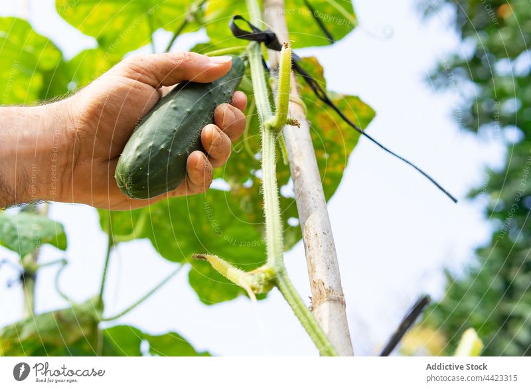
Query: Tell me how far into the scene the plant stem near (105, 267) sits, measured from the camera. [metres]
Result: About 0.571m
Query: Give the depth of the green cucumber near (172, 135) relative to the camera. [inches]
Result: About 18.4in
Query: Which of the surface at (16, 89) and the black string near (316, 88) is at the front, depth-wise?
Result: The black string near (316, 88)
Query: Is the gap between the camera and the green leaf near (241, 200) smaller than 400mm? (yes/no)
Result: No
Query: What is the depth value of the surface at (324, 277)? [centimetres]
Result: About 39.0cm
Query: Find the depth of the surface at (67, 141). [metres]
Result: About 0.533m
